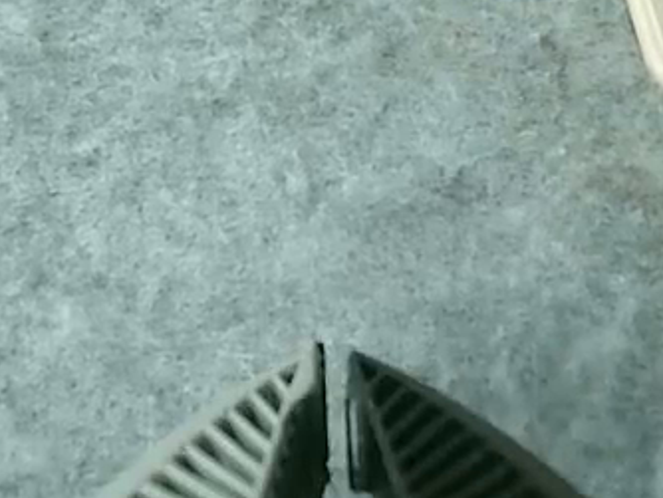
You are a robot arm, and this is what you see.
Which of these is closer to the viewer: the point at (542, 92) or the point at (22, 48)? The point at (542, 92).
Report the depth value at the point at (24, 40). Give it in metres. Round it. I'd say 0.23 m.
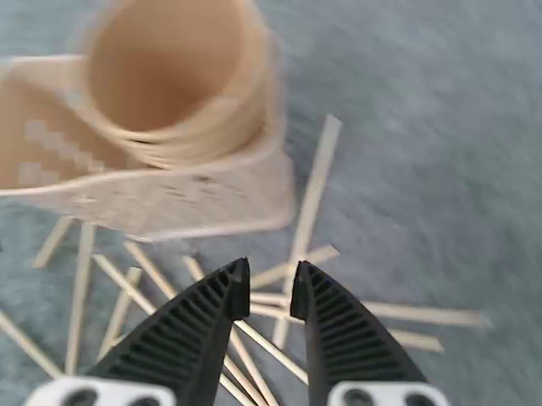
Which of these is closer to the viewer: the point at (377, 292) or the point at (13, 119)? The point at (13, 119).
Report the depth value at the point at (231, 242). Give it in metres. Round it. I'd say 0.32 m.
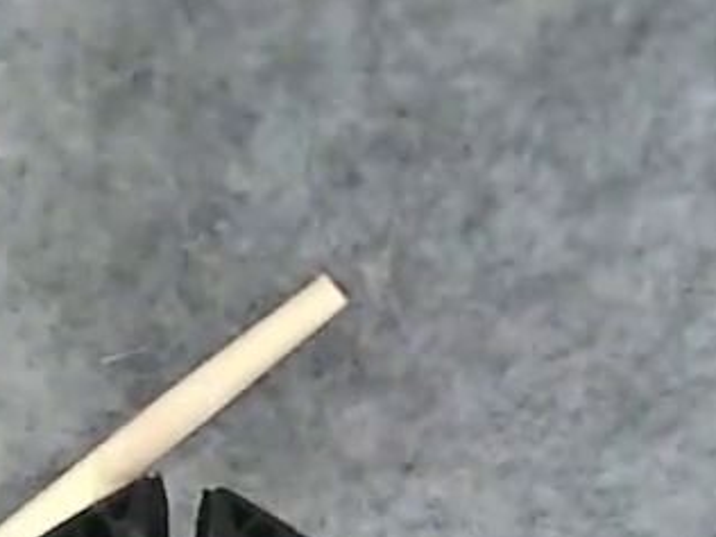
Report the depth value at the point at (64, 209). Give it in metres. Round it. I'd say 0.12 m.
